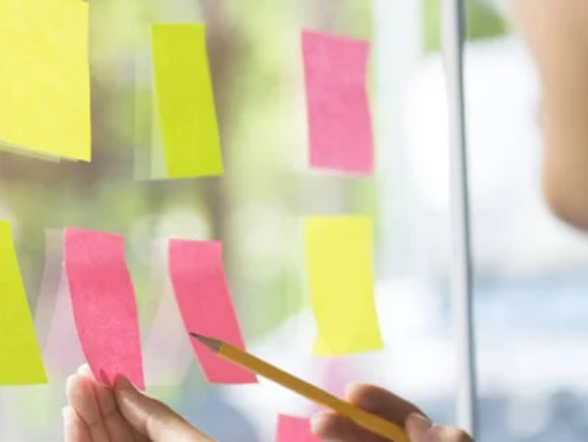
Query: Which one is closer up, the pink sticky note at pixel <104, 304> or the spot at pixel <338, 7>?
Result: the pink sticky note at pixel <104, 304>
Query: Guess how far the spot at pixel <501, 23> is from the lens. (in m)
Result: 0.923 metres
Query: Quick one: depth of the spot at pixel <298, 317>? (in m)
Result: 0.846 metres
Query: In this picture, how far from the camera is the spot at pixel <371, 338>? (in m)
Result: 0.843 metres
